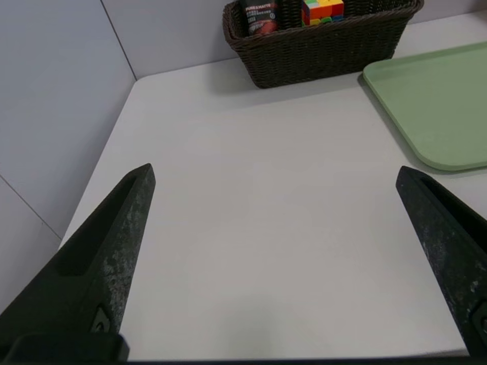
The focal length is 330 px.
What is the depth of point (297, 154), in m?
0.420
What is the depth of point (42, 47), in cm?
43.9
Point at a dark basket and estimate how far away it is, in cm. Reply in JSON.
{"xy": [314, 56], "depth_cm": 51.1}
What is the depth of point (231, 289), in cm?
29.8
